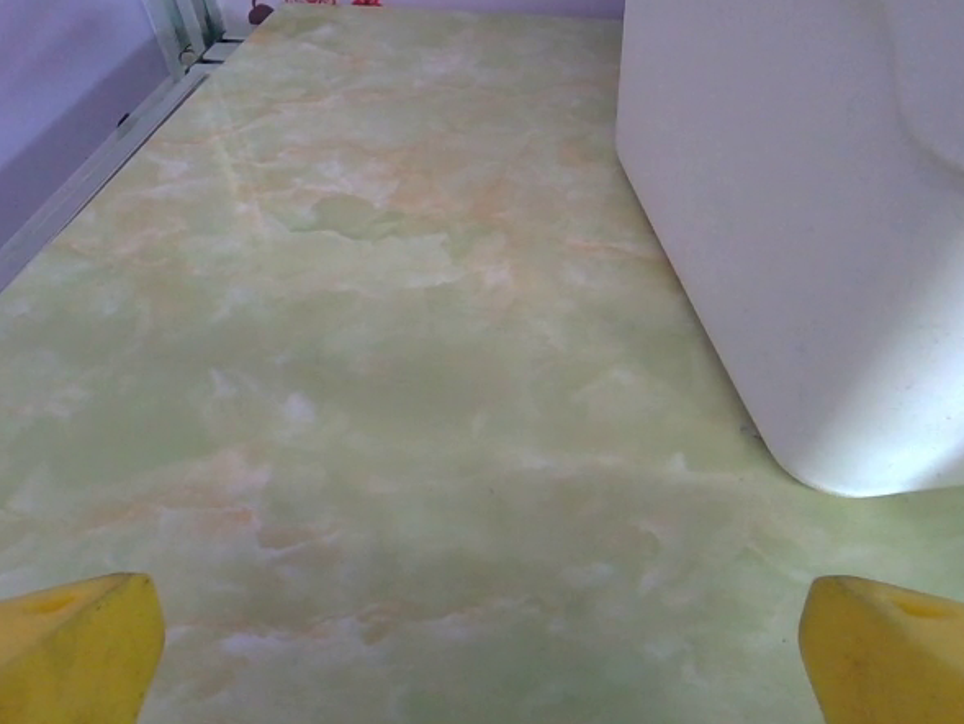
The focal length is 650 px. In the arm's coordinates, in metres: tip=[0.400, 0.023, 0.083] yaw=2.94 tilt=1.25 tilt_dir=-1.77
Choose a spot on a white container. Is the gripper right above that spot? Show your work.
White container: at (815, 220)
Where the gripper would land: (482, 700)
Gap right in the image: about 0.074 m
Gap up in the image: about 0.077 m
Image right, in the arm's axes = (cos(yaw), sin(yaw)) = (cos(2.94), sin(2.94)) = (-0.980, 0.200)
Image up, in the arm's axes = (-sin(yaw), cos(yaw)) = (-0.200, -0.980)
Move = gap right * image right + gap up * image up = 0.074 * (-0.980, 0.200) + 0.077 * (-0.200, -0.980) = (-0.088, -0.061) m
Goal = tip + move = (0.400, 0.023) + (-0.088, -0.061) = (0.312, -0.038) m
Length of the move = sqrt((-0.088)^2 + (-0.061)^2) = 0.107 m
Lined up (within 0.02 m)? 0.107 >= 0.02, so no
